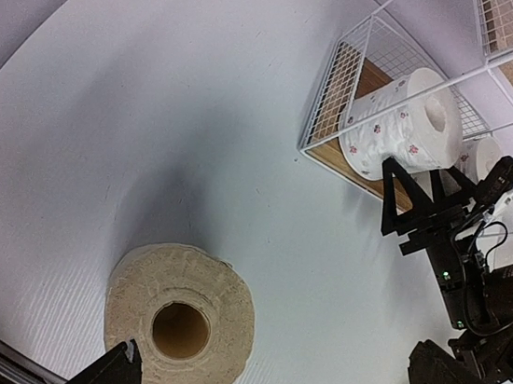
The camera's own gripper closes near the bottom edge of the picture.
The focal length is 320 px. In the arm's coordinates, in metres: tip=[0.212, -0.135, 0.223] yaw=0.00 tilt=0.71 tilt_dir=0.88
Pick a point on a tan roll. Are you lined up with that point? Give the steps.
Tan roll: pixel (178, 323)
Where the gripper would land, going straight down: (189, 296)
Offset right in the picture ≈ -0.005 m
Offset up in the picture ≈ -0.024 m
Picture right, in the arm's axes = (cos(yaw), sin(yaw)) = (cos(0.00), sin(0.00)) = (1.000, 0.000)
Picture up, in the arm's axes = (-sin(yaw), cos(yaw)) = (0.000, 1.000)
Move = offset right * picture right + offset up * picture up = -0.005 * (1.000, 0.000) + (-0.024) * (0.000, 1.000) = (-0.005, -0.024) m
Target = tip + move = (0.212, -0.135) + (-0.005, -0.024) = (0.207, -0.159) m
Length of the move = sqrt((-0.005)^2 + (-0.024)^2) = 0.025 m
Lined up (within 0.02 m)? 0.025 >= 0.02, so no
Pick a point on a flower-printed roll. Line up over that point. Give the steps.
Flower-printed roll: pixel (397, 123)
Where the gripper would land, going straight down: (189, 296)
Offset right in the picture ≈ 0.196 m
Offset up in the picture ≈ 0.148 m
Picture right, in the arm's axes = (cos(yaw), sin(yaw)) = (cos(0.00), sin(0.00)) = (1.000, 0.000)
Picture up, in the arm's axes = (-sin(yaw), cos(yaw)) = (0.000, 1.000)
Move = offset right * picture right + offset up * picture up = 0.196 * (1.000, 0.000) + 0.148 * (0.000, 1.000) = (0.196, 0.148) m
Target = tip + move = (0.212, -0.135) + (0.196, 0.148) = (0.408, 0.013) m
Length of the move = sqrt(0.196^2 + 0.148^2) = 0.246 m
Lined up before moving (within 0.02 m)? 0.246 >= 0.02, so no
